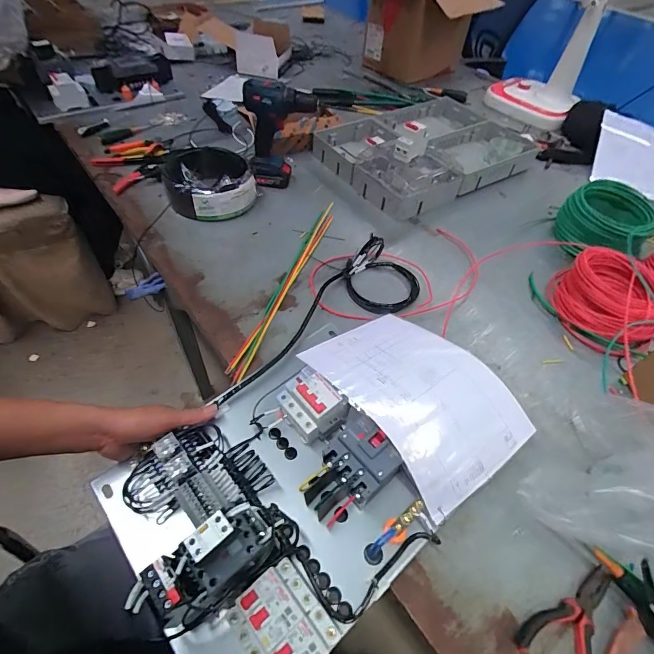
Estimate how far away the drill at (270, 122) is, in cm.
87.4
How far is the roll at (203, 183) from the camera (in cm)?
87.9
